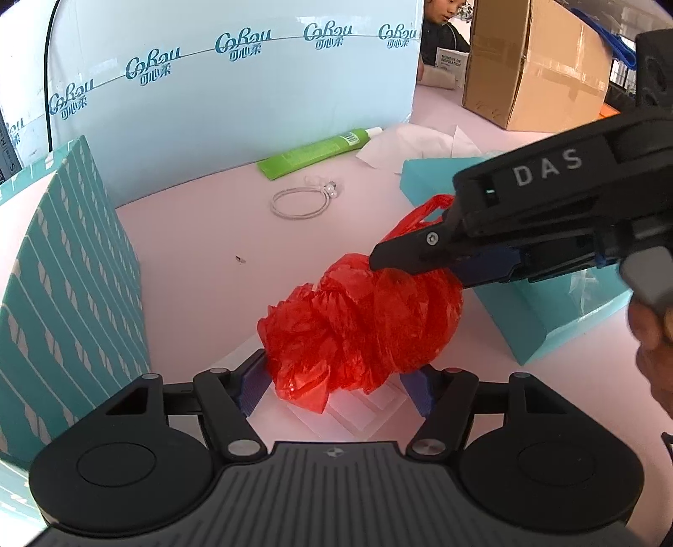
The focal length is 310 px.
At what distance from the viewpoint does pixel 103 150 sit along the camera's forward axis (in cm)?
22.4

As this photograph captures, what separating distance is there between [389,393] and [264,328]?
7.7 cm

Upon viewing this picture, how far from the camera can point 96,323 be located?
0.358 feet

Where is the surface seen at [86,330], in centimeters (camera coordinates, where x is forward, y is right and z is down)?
(9.8, -10.1, 1.9)

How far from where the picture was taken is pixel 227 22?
197 mm

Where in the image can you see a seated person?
(442, 25)

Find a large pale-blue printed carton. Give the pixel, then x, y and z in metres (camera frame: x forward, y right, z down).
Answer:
[236, 97], at (0.257, -0.096, -0.180)

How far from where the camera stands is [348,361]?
0.12m

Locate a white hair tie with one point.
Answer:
(301, 202)

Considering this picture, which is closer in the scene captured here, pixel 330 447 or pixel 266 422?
pixel 330 447

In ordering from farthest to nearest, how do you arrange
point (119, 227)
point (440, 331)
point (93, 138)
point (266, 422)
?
1. point (93, 138)
2. point (119, 227)
3. point (266, 422)
4. point (440, 331)

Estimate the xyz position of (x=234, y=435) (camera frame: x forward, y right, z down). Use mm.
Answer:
(65, -24, 36)

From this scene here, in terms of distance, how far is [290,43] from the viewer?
0.24 metres

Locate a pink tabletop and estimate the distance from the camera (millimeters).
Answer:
(202,235), 243 millimeters

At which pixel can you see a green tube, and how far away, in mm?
[313, 153], 316 mm

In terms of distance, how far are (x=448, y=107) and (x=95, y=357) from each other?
2.035ft

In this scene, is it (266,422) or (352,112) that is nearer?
(266,422)

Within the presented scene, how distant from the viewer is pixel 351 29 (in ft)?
0.81

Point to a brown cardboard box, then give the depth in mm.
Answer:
(530, 63), 336 mm

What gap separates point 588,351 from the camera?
0.561 feet

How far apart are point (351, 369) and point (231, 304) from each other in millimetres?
108

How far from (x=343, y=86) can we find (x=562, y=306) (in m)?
0.30

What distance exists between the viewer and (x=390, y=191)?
28.5 cm
